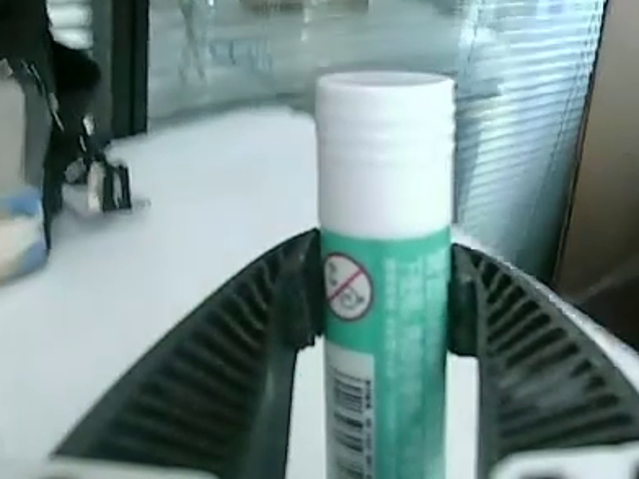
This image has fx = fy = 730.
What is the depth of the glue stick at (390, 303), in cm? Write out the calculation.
True span ≈ 2.1 cm
Opposite edges: (326, 303), (447, 303)
Span in the image = 447 - 326 = 121 px
Distance = focal length × true span / span in the image = 730 × 2.1 / 121 = 12.7 cm
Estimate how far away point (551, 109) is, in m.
1.198
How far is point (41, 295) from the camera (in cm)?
51.5
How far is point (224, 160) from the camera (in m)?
0.722
